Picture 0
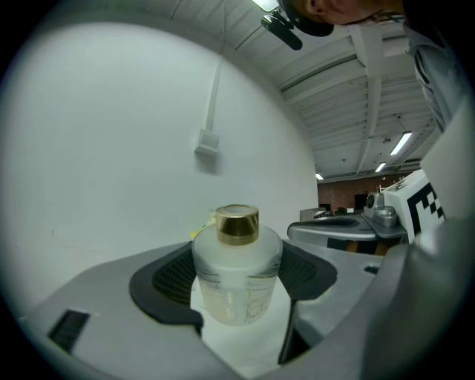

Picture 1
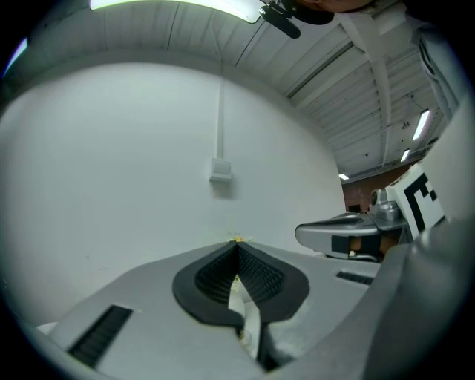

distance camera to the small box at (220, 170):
17.1 in
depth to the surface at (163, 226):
13.3 in
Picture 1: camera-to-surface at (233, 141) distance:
21.7 in
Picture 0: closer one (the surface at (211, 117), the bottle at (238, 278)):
The bottle at (238, 278)
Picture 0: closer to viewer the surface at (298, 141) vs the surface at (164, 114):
The surface at (164, 114)
